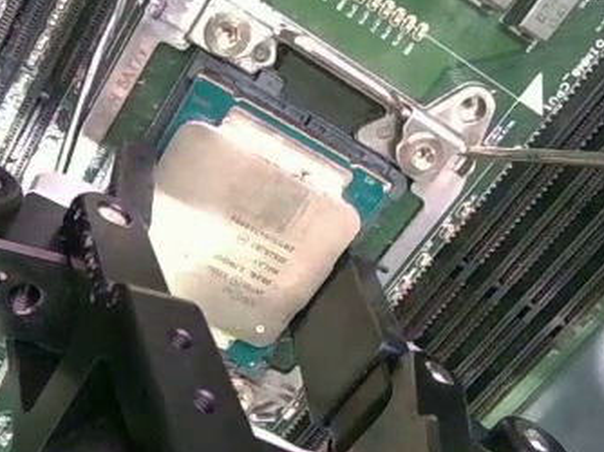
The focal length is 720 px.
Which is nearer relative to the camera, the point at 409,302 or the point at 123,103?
the point at 123,103

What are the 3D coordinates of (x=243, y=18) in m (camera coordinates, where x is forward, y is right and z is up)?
(0.136, -0.011, 0.039)

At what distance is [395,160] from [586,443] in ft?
0.264

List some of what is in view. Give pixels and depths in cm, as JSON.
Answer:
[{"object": "motherboard socket", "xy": [331, 98], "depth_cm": 14.8}, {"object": "cpu", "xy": [275, 205], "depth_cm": 14.2}]

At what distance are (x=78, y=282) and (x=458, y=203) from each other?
9.3 centimetres

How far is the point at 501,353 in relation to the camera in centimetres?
18.1

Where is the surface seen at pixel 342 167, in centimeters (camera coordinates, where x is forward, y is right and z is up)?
(14.8, 0.8, 1.2)

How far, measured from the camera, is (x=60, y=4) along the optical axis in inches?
5.19

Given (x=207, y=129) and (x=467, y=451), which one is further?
(x=207, y=129)

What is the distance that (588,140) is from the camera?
0.161 metres

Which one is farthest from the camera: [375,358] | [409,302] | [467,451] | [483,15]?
[409,302]

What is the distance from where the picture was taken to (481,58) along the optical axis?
15.1 centimetres

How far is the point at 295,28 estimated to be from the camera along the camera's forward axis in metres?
0.140

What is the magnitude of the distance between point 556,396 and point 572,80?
0.256 feet

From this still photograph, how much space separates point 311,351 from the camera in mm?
146

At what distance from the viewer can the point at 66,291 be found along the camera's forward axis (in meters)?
0.102

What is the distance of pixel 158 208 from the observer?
138 millimetres

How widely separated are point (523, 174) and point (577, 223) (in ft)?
0.060
